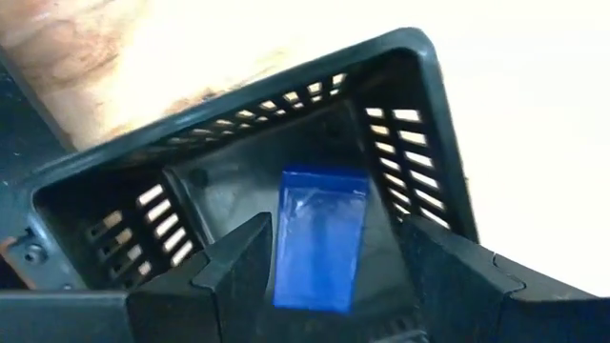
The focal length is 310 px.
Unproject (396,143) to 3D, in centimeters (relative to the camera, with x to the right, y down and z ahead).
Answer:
(3.3, -1.1, 11.3)

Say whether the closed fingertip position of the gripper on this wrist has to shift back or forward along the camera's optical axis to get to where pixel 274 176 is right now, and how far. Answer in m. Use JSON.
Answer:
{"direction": "forward", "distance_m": 0.038}

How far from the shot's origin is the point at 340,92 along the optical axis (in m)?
0.122

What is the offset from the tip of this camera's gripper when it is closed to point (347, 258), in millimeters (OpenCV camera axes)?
(6, 14, 12)

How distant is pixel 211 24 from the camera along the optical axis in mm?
129

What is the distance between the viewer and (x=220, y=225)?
15.3 centimetres

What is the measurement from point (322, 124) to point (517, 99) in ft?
0.302

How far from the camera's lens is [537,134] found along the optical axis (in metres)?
0.148

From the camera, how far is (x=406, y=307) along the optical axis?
16.0cm

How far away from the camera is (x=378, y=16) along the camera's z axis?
130 mm

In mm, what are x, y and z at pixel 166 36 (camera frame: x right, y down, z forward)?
(-59, -58, 130)

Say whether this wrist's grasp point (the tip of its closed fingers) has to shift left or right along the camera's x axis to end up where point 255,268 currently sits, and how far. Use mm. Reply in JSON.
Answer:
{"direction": "left", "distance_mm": 24}

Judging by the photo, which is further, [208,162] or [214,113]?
[208,162]

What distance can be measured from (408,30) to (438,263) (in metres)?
0.059

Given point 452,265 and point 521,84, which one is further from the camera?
point 521,84

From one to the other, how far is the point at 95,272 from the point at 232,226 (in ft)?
0.196

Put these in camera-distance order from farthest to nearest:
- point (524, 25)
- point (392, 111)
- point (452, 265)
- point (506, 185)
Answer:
point (506, 185) → point (524, 25) → point (392, 111) → point (452, 265)

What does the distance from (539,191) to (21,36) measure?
25.1cm

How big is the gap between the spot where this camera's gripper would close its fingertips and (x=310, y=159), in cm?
4.3

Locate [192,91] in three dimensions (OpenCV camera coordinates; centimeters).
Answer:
(-5.1, -3.7, 13.7)

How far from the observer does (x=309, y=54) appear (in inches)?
5.27

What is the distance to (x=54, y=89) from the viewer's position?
13.5 centimetres

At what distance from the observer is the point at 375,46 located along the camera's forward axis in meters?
0.077

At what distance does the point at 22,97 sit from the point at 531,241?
0.794ft

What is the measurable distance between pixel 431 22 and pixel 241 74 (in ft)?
0.279

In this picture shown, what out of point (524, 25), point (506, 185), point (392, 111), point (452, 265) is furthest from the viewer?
point (506, 185)

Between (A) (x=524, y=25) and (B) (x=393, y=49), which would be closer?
(B) (x=393, y=49)
